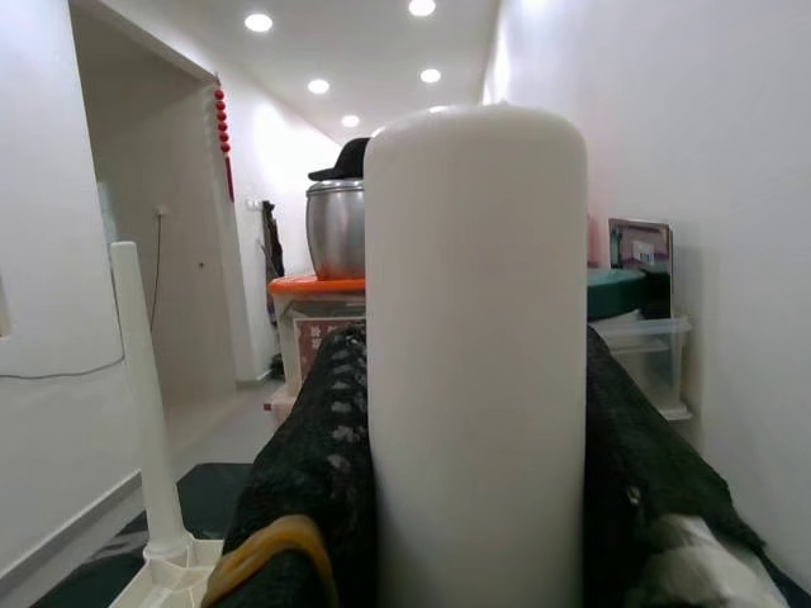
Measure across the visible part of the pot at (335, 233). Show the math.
Actual size ≈ 23.0 cm
Opposite edges: (335, 180), (335, 279)
Size in the image = 279 − 180 = 99 px
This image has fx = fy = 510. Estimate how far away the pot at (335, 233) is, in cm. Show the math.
Depth = focal length × actual size ÷ size in the image = 510 × 23.0 ÷ 99 = 118.5 cm
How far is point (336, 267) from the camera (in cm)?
118.6
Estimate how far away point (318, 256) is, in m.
1.214
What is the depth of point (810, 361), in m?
0.496
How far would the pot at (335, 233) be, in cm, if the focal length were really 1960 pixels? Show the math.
Depth = focal length × actual size ÷ size in the image = 1960 × 23.0 ÷ 99 = 455.4 cm
